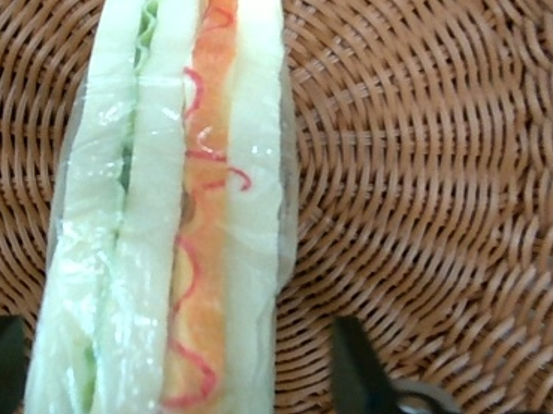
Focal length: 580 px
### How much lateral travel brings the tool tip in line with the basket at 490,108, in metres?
0.106 metres to the right or so.

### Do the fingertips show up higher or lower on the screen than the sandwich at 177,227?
The fingertips are lower in the frame.

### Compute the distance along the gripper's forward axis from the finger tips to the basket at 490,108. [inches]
1.9 inches in the pointing direction.

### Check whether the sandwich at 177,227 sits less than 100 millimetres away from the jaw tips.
yep

